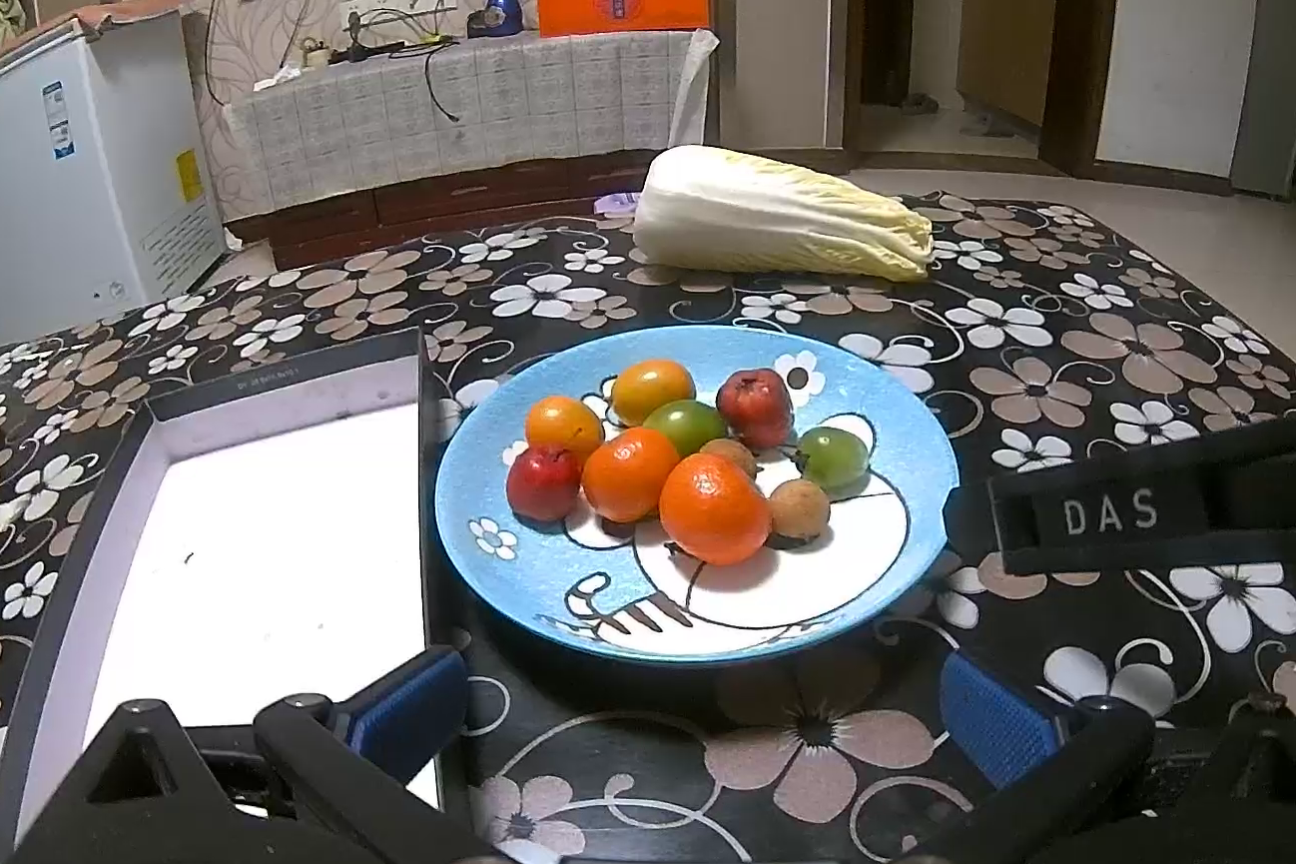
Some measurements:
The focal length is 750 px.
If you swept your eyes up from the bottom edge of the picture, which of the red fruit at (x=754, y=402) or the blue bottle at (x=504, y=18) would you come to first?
the red fruit
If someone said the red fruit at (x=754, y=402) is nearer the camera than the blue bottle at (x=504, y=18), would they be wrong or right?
right
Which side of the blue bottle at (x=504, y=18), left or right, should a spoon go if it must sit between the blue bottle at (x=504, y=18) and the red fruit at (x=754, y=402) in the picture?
right
